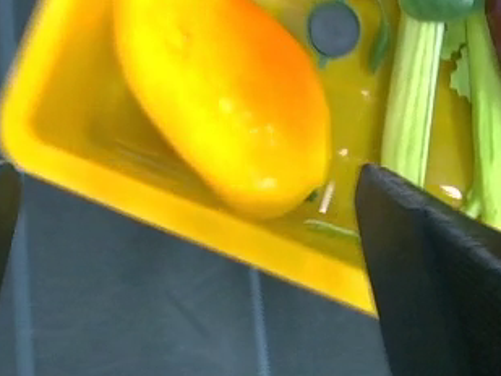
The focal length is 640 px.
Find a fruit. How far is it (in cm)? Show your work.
Position in the image: (222, 81)
Opposite edges: (163, 133), (279, 22)
Apparent size = √((279 - 163)² + (133 - 22)²) = 161 px
True size ≈ 6.0 cm
Depth = focal length × true size / apparent size = 640 × 6.0 / 161 = 23.9 cm
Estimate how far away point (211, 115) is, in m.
0.222
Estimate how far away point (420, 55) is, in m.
0.248
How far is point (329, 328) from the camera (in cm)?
26.3
